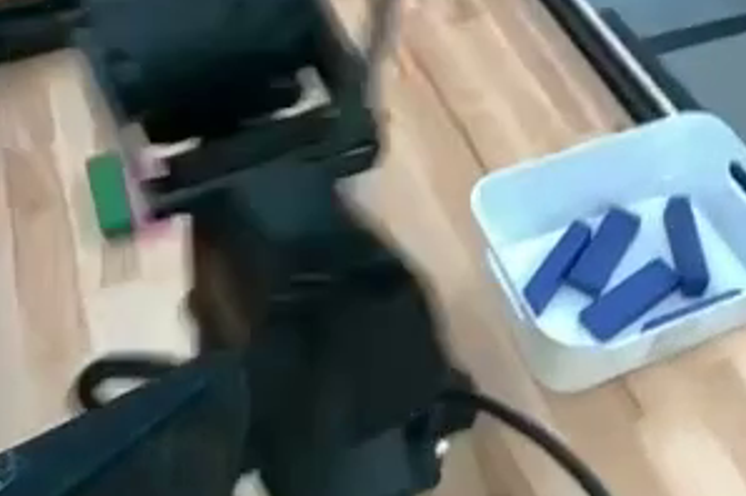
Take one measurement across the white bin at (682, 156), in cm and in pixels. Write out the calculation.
True span ≈ 15.2 cm
Edge pixels: (607, 136), (687, 344)
Apparent span = sqrt((687 - 607)^2 + (344 - 136)^2) = 223 px
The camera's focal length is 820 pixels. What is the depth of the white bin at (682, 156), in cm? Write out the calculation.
Distance = focal length * true span / apparent span = 820 * 15.2 / 223 = 55.9 cm
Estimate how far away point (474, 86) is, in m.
0.71
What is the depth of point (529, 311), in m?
0.48
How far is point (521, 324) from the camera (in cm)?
51.3
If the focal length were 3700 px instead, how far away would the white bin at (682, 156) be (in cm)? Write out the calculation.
Distance = focal length * true span / apparent span = 3700 * 15.2 / 223 = 252.2 cm
